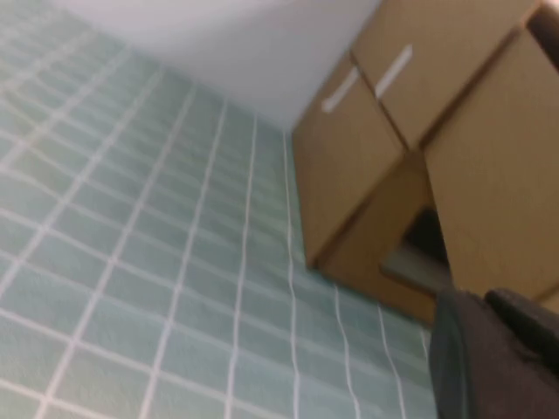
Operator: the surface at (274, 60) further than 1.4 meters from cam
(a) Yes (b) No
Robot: (b) No
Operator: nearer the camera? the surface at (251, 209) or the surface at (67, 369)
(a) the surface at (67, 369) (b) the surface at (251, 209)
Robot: (a) the surface at (67, 369)
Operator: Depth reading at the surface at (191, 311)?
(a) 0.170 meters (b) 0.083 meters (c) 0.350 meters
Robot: (c) 0.350 meters
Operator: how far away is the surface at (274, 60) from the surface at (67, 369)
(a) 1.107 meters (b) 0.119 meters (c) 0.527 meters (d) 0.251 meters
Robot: (c) 0.527 meters
